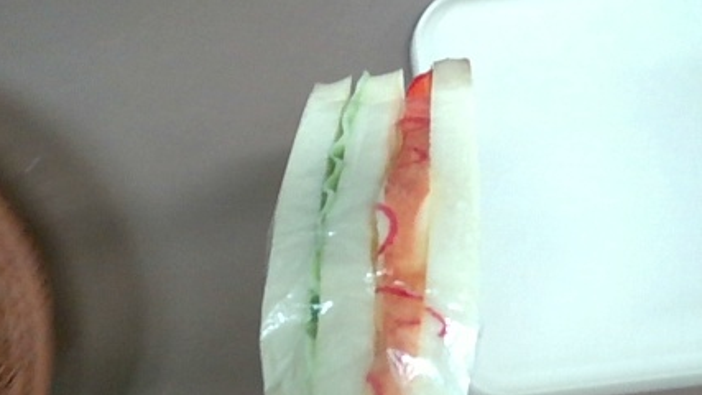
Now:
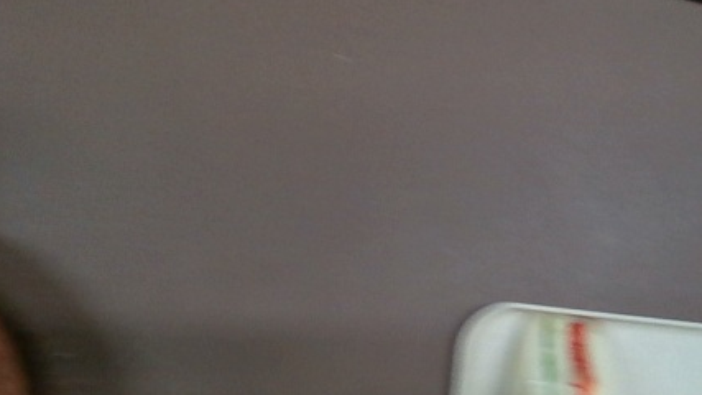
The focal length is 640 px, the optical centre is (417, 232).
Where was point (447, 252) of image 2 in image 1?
out of view
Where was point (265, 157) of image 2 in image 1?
out of view
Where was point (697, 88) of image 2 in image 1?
out of view
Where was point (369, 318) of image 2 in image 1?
[310, 49]
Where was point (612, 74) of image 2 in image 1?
out of view
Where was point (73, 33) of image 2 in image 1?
out of view
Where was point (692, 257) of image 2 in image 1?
out of view
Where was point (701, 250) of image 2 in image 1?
out of view
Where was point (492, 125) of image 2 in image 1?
out of view
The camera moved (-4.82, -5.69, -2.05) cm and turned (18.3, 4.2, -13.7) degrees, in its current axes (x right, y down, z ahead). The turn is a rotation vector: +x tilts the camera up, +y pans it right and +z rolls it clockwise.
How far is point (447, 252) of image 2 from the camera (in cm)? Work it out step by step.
In image 1: out of view, so can't triangulate
Depth ≈ 42.0 cm
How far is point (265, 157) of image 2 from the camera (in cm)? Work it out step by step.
In image 1: out of view, so can't triangulate
Depth ≈ 42.1 cm
